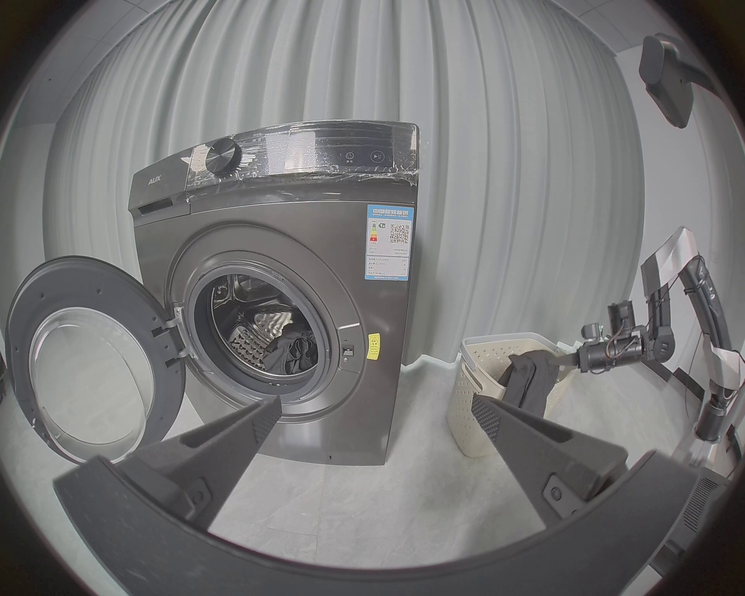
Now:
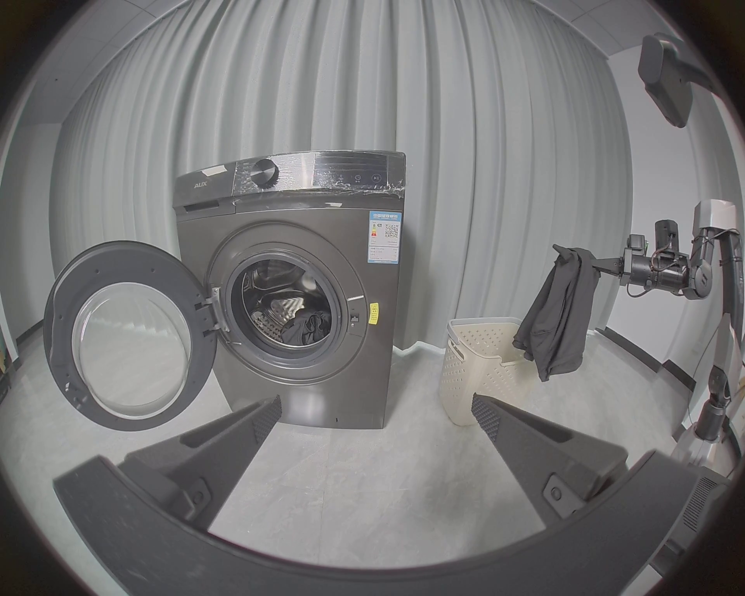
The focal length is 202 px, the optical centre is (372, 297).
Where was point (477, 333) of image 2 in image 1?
[493, 351]
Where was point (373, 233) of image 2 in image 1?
[372, 237]
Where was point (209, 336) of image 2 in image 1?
[173, 366]
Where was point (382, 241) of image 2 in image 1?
[385, 249]
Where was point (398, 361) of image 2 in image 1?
[402, 381]
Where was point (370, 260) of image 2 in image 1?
[369, 275]
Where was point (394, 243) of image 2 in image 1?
[402, 252]
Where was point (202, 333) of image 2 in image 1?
[164, 363]
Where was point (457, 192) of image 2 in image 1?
[469, 189]
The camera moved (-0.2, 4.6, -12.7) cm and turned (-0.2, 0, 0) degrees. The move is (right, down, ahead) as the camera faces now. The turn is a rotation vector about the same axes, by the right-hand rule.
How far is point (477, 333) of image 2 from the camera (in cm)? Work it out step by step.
Same point in image 1: (493, 351)
Lens distortion: too large to triangulate
Depth by eye ≈ 78.4 cm
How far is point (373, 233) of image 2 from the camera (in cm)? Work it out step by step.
Same point in image 1: (372, 237)
Lens distortion: small
With the camera's turn undone = (372, 237) rotated by (0.2, 0, 0) degrees = (372, 236)
Parallax in y = 236 − 233 = 3 px, too small to triangulate
Depth by eye ≈ 41.3 cm
